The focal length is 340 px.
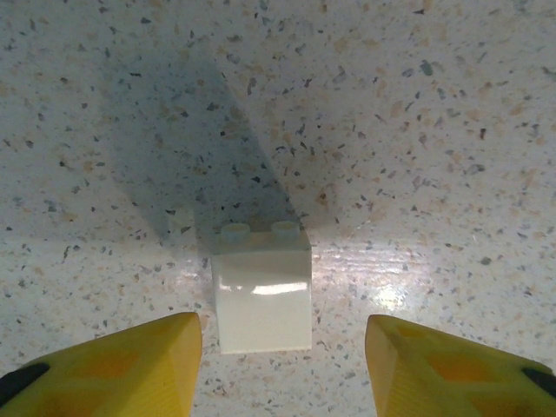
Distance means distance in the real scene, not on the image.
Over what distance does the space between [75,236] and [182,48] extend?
7.2cm

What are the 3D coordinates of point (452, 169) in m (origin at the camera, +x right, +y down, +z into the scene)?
(0.059, -0.013, 0.114)

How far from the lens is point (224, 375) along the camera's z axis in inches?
5.38

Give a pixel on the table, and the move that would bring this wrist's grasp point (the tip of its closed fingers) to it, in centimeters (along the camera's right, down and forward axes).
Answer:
[434,130], offset (5.0, -6.0, 1.7)

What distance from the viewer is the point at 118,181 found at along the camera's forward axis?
0.361 ft

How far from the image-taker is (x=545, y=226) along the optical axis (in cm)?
12.3

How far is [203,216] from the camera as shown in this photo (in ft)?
0.378

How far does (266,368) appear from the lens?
136mm

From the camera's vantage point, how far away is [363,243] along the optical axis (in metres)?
0.121

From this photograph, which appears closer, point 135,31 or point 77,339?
point 135,31

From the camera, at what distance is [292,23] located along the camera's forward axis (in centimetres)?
9.8

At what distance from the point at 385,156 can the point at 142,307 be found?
0.102 m

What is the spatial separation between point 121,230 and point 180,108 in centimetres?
4.7

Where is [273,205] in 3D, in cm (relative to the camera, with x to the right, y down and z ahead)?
(-0.2, -0.1, 11.5)

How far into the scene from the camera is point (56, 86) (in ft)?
0.329

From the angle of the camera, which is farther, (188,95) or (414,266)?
(414,266)

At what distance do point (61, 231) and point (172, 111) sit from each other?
57mm
